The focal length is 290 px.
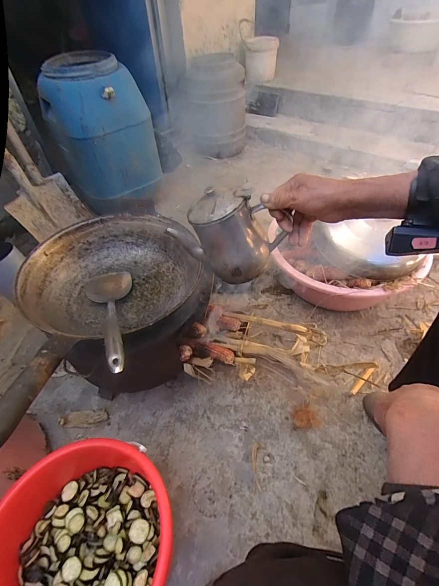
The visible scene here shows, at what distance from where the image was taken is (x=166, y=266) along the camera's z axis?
0.666 meters

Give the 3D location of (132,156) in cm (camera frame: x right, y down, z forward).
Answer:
(-32.9, -51.4, 110.8)

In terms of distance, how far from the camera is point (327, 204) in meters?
0.358

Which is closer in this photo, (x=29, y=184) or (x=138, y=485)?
(x=138, y=485)

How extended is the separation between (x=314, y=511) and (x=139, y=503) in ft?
1.104

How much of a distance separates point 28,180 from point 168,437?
0.971 metres

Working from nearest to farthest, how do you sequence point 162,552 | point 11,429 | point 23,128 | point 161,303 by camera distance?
point 11,429 → point 162,552 → point 161,303 → point 23,128

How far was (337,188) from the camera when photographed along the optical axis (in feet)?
1.147

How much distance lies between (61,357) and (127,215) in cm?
37.8

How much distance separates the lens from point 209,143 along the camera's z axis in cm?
160.6

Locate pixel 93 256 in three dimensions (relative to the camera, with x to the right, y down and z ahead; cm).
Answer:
(-29.0, -8.3, 67.1)

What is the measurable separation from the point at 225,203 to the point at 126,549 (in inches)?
20.62

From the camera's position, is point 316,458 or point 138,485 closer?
point 138,485

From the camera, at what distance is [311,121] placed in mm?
1650

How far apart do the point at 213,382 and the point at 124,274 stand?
35.1 centimetres

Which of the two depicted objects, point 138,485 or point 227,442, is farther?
point 227,442

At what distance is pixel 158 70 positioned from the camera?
64.23 inches

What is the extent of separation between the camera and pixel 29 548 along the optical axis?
0.437 m

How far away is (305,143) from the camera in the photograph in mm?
1607

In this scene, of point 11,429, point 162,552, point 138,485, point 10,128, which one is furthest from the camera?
point 10,128

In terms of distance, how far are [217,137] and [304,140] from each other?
474 millimetres

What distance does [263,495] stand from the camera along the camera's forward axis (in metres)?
0.593

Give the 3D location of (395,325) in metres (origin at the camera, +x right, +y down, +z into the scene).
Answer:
(0.507, 0.094, 0.843)
